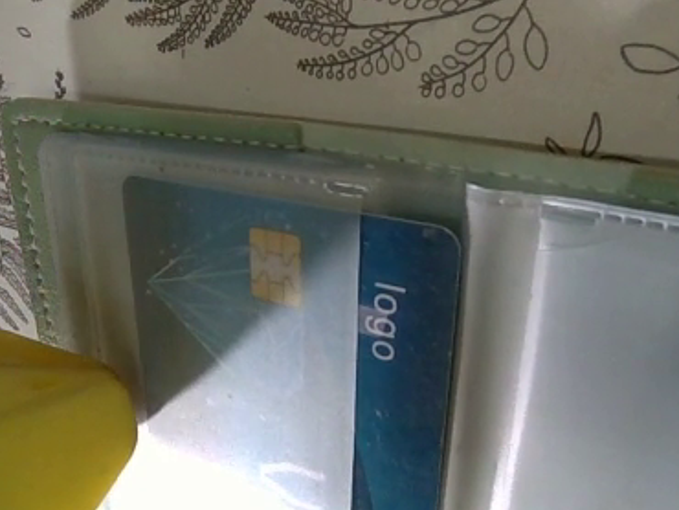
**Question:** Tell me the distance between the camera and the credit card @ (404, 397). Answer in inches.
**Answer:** 4.1 in

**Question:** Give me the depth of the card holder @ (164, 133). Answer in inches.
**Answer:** 4.5 in

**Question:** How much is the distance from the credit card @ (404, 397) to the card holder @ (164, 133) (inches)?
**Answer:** 2.2 in

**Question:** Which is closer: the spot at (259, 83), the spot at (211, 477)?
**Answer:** The spot at (259, 83)

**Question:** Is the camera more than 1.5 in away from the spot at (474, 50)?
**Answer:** Yes

